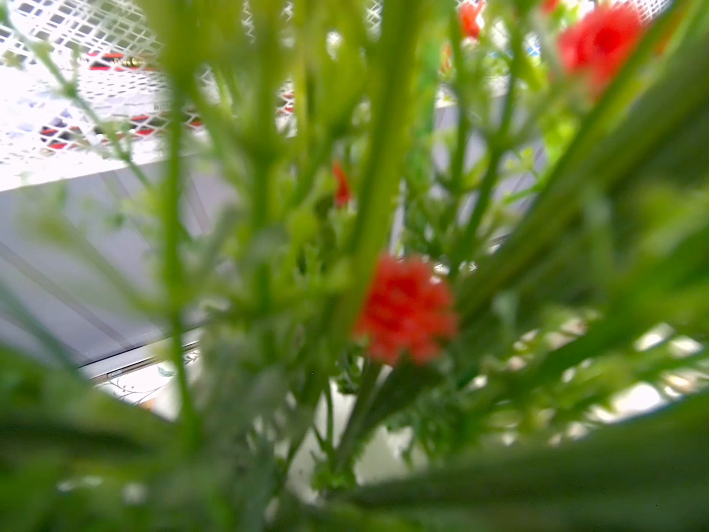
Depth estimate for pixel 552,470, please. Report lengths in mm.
63 mm, roughly.

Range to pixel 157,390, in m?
0.379 m from the camera.

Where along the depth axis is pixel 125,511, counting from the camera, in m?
Maybe 0.063 m.

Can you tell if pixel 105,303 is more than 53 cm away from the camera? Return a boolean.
false

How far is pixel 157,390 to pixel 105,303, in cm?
They're about 13.0 cm apart.

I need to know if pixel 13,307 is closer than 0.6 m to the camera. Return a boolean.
true

